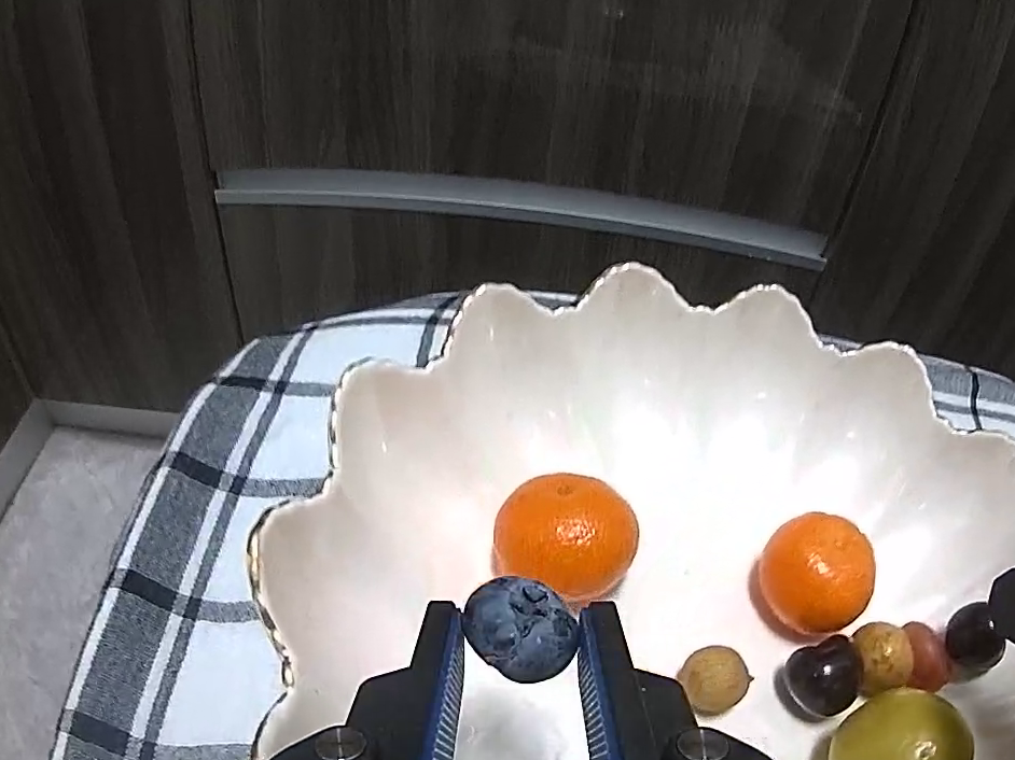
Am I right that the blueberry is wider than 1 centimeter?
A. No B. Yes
B
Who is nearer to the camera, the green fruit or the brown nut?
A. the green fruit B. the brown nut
A
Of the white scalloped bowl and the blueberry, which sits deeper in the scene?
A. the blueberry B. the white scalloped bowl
B
